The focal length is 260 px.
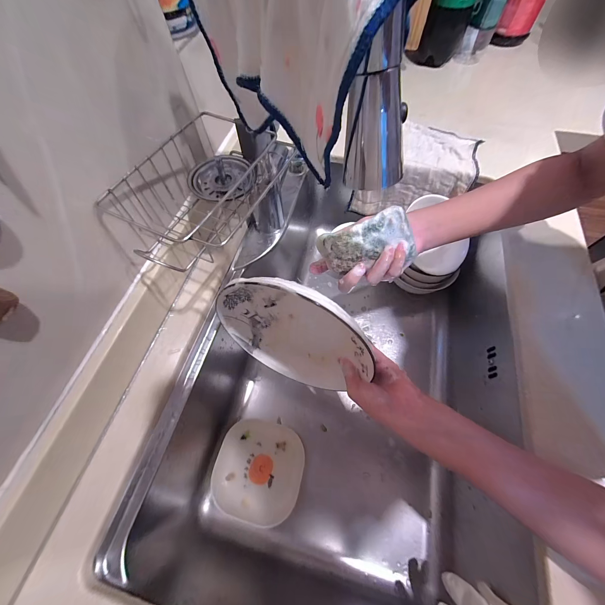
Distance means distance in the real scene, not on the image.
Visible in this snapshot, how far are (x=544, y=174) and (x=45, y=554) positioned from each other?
2.233ft

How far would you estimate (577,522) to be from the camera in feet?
0.72

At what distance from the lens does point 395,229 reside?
0.914 ft

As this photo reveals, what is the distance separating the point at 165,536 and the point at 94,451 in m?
0.14

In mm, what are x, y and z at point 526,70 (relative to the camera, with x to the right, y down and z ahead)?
(537, -556, 619)

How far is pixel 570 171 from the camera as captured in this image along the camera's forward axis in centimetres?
31.2

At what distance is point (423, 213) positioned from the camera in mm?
317

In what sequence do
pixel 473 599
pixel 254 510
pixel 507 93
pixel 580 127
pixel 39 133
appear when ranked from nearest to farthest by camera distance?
1. pixel 39 133
2. pixel 473 599
3. pixel 254 510
4. pixel 580 127
5. pixel 507 93

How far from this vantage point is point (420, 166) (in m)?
0.48

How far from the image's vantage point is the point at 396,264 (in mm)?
282

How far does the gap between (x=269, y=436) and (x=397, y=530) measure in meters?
0.25

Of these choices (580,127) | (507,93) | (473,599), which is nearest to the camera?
(473,599)

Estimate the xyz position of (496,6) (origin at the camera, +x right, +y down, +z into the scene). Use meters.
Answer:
(0.409, -0.623, 0.544)

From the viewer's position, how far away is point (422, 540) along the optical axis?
39.4cm

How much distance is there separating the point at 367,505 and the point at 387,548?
0.06m

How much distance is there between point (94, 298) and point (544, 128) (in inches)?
32.72

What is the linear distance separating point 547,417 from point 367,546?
1.038 feet

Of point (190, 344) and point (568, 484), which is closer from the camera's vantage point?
point (568, 484)

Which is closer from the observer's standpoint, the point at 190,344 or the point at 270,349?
the point at 190,344

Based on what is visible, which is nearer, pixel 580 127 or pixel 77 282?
pixel 77 282

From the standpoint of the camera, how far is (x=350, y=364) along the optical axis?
1.051 ft

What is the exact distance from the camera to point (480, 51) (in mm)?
640

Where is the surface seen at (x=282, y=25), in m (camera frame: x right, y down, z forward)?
(-0.011, -0.153, 0.143)
